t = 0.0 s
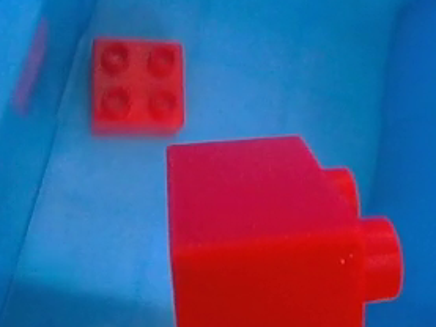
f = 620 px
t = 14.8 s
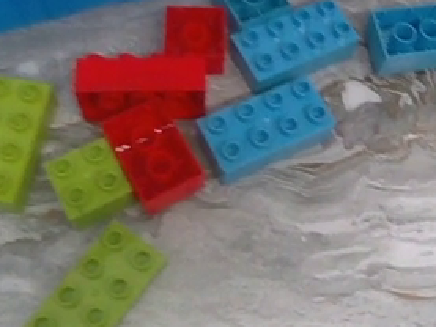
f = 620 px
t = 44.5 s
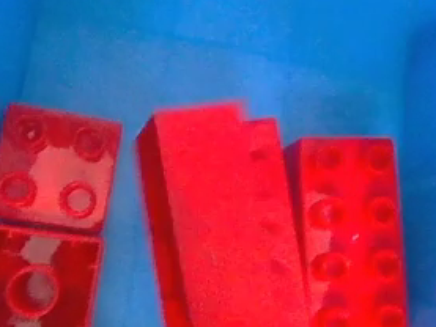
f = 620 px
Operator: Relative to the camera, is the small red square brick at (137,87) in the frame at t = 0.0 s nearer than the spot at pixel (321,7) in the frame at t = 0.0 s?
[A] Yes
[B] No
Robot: A
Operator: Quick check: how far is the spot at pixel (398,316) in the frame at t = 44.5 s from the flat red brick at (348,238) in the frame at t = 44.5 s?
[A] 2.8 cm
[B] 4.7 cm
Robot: A
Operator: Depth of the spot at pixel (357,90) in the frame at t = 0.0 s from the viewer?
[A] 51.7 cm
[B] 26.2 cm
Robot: B
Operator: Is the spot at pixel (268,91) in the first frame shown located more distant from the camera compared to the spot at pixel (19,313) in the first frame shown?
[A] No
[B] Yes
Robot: B
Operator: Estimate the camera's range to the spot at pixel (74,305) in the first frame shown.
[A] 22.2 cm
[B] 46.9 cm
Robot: A
